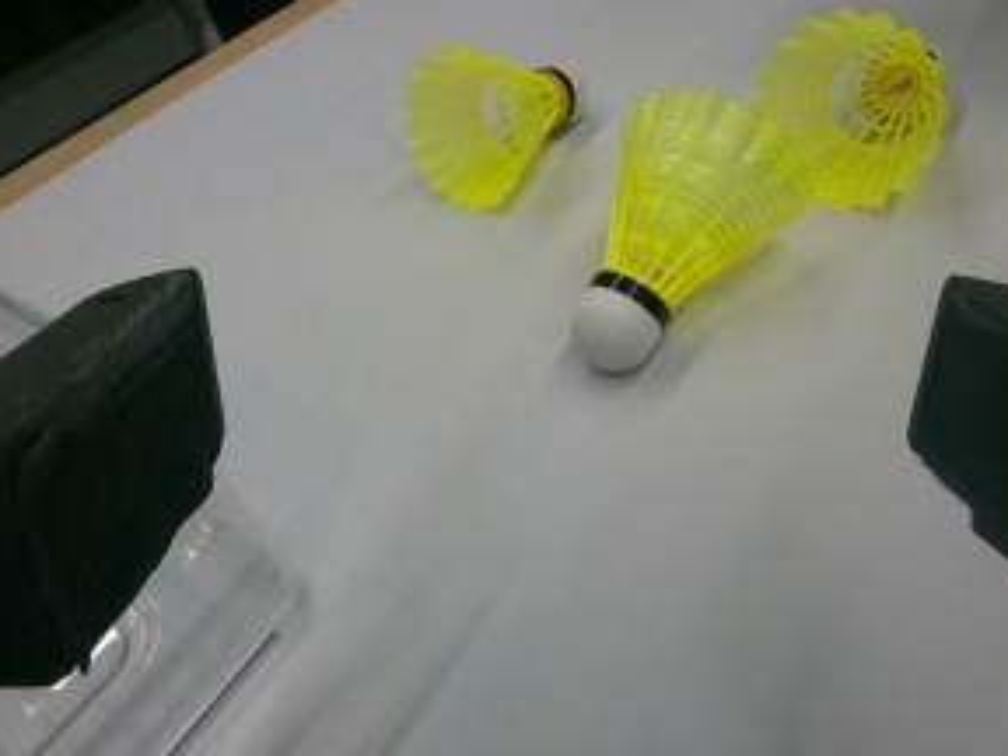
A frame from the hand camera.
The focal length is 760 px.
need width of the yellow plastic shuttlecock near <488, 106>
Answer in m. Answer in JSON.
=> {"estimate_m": 0.059}
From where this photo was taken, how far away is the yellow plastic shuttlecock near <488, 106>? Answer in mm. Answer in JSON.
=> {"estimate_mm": 317}
